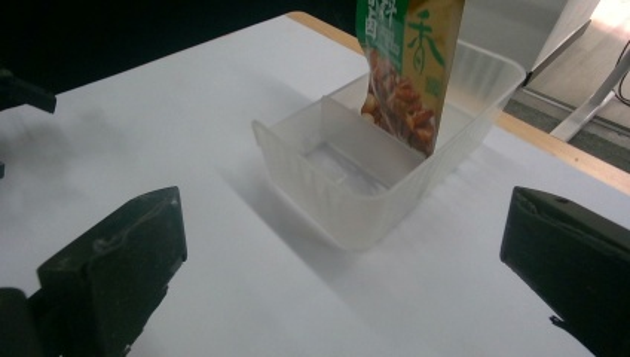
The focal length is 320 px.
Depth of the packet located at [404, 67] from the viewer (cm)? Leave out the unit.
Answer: 25.4
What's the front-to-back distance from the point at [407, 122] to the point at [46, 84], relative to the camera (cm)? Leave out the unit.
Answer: 74.2
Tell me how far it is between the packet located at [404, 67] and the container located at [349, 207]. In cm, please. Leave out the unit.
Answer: 12.2
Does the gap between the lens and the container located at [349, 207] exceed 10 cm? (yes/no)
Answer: yes
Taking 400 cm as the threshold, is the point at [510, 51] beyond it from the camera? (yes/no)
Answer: no
